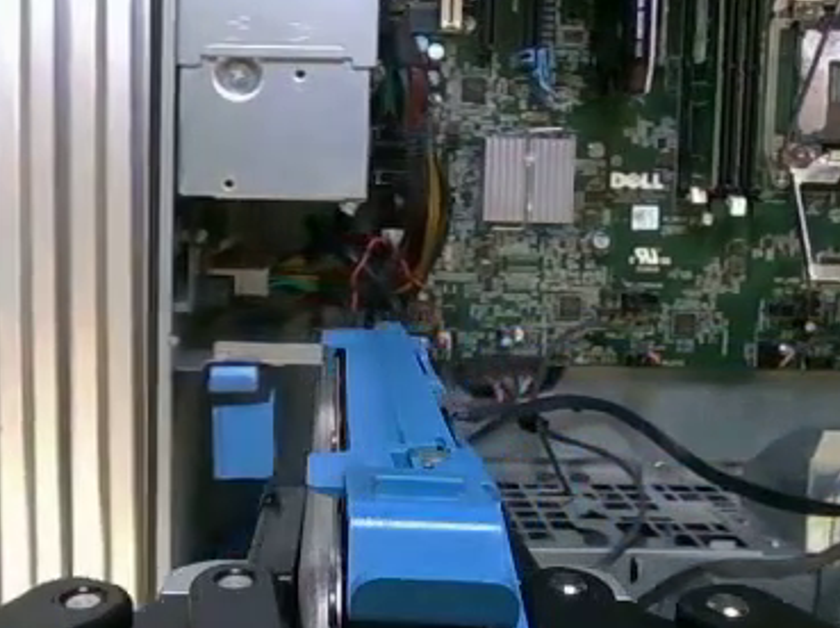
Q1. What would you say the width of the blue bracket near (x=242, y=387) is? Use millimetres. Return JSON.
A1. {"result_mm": 22}

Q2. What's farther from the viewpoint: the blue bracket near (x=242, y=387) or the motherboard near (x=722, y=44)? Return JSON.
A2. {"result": "motherboard"}

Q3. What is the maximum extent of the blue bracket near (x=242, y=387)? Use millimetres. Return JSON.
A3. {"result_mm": 42}

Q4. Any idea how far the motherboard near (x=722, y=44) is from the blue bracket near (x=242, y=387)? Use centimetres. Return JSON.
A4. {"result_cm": 29.9}

